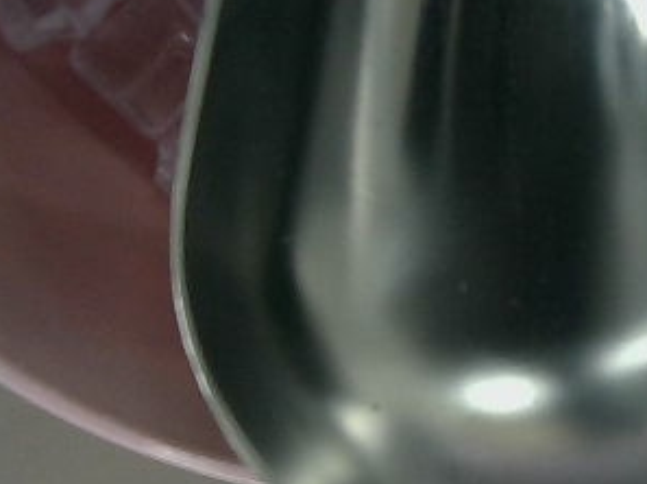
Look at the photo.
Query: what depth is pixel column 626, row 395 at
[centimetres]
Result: About 12.7 cm
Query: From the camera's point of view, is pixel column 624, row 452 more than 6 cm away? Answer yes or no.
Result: Yes
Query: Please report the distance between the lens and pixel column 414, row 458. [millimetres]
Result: About 126 mm
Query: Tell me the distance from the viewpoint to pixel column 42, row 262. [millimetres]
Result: About 180 mm
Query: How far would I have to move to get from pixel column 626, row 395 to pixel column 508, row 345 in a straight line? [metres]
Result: About 0.017 m
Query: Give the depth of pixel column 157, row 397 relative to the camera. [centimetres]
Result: About 16.7 cm
